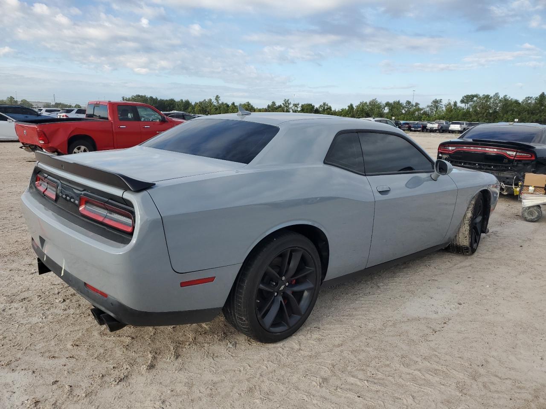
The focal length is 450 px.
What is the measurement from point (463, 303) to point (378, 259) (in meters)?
0.83

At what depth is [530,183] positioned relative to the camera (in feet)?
22.7

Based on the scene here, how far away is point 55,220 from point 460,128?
57065mm

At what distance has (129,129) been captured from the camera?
11492 millimetres

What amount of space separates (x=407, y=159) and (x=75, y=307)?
3.05m

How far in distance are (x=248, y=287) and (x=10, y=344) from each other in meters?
1.58

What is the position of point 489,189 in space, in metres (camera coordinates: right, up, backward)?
(2.49, 0.17, -5.17)

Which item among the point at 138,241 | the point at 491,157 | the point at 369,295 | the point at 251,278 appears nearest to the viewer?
the point at 138,241

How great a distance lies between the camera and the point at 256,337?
2.90 m

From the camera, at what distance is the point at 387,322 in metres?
3.40

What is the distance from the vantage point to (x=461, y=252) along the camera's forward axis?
5027mm

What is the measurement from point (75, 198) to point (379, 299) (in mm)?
2514

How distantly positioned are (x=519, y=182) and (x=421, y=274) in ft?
14.4

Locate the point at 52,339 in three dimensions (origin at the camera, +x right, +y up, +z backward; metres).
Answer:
(-1.45, -0.89, -2.95)

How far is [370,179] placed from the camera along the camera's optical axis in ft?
11.7

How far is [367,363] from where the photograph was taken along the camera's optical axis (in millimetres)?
2842

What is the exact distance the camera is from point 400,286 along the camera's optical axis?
4109mm

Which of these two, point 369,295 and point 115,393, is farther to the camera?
point 369,295

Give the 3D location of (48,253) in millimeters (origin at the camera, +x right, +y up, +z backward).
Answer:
(-1463, -318, -2926)

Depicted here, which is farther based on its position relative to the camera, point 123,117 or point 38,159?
point 123,117

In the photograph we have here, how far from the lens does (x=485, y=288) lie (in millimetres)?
4160

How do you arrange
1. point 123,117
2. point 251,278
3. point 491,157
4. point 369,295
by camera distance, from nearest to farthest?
point 251,278 < point 369,295 < point 491,157 < point 123,117

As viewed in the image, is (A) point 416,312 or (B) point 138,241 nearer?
(B) point 138,241
